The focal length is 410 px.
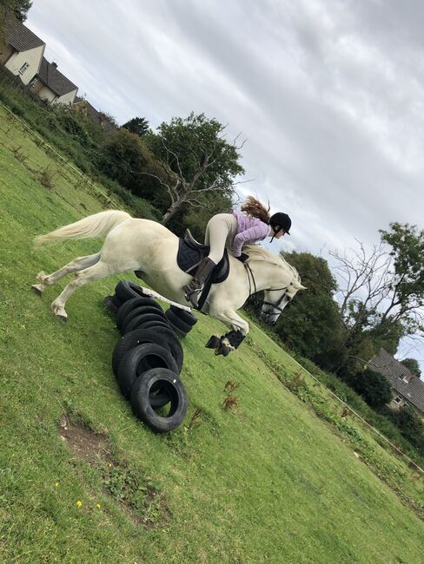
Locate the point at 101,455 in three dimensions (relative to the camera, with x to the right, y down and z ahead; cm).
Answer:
(-113, 176, 417)

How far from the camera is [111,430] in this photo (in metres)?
4.58

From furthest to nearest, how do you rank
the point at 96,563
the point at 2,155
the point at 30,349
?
the point at 2,155
the point at 30,349
the point at 96,563

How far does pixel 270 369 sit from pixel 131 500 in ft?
46.7

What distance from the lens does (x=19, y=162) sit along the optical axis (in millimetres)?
15266

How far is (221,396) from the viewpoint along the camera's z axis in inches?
344

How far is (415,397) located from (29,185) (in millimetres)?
56677

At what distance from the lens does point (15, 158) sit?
15445 millimetres

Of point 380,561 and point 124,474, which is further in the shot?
point 380,561

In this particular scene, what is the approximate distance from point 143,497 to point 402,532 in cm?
864

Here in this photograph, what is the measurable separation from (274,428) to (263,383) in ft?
12.3

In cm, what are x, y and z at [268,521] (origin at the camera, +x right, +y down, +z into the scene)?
(77, 327, 558)

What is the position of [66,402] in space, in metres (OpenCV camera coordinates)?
(-1.58, 1.30, 4.45)

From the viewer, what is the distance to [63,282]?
7.92 metres

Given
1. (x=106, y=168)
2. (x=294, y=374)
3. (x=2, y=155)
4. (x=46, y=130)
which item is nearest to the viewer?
(x=2, y=155)

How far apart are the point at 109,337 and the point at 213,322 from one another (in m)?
9.07

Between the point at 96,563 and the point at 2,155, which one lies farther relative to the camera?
the point at 2,155

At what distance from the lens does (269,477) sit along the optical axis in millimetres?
6922

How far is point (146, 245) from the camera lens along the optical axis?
20.1 ft

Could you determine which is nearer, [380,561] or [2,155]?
[380,561]

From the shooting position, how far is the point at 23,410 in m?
3.79

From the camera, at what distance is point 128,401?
5559 mm

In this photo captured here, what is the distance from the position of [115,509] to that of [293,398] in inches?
517
